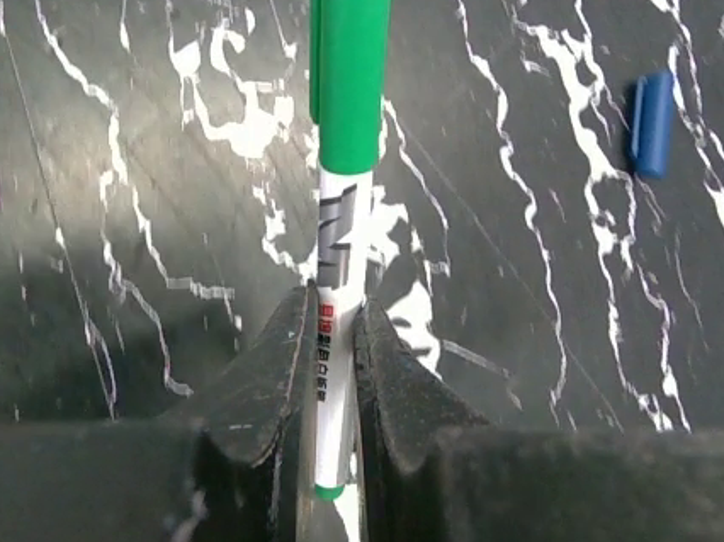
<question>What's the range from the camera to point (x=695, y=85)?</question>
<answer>27.9cm</answer>
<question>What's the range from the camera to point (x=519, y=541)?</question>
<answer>3.2cm</answer>
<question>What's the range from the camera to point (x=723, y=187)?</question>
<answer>28.7cm</answer>
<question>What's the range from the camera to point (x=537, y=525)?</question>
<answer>3.2cm</answer>
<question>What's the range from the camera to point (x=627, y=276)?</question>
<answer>27.0cm</answer>
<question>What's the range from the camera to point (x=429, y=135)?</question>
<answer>23.4cm</answer>
